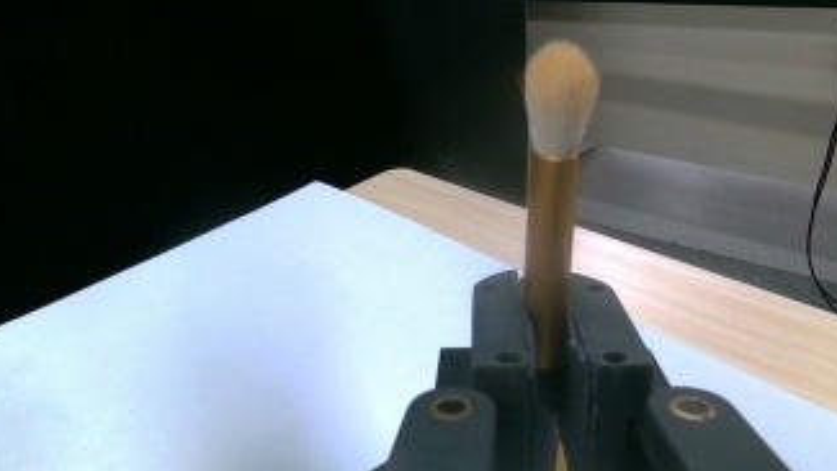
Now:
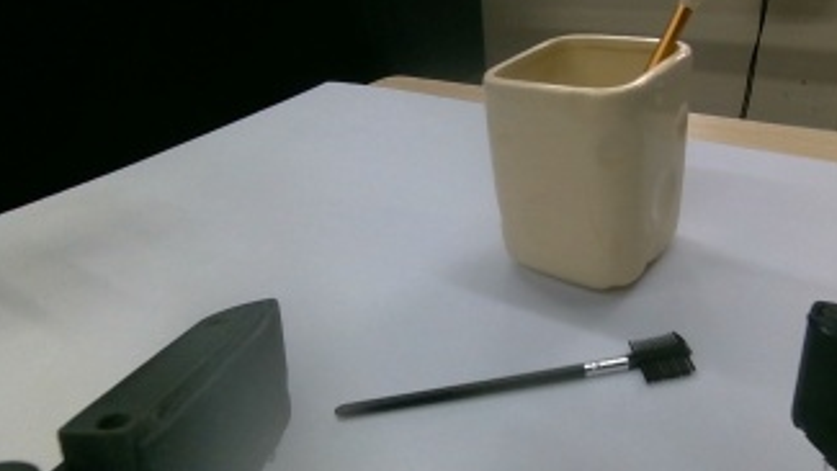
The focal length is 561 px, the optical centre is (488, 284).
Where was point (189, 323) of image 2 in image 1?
out of view
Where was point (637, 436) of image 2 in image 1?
out of view
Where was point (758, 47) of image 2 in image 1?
out of view
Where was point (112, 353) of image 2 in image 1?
out of view
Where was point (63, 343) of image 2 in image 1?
out of view
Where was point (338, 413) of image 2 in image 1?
out of view
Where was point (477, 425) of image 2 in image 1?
out of view
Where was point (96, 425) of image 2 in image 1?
on the gripper
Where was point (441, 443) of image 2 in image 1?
out of view
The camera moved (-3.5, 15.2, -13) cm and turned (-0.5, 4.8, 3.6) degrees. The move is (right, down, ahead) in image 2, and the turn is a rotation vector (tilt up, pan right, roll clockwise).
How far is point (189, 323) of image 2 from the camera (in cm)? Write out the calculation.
Match in image 1: out of view, so can't triangulate
Depth ≈ 32.5 cm
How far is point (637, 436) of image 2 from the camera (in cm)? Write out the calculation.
Match in image 1: out of view, so can't triangulate
Depth ≈ 22.5 cm
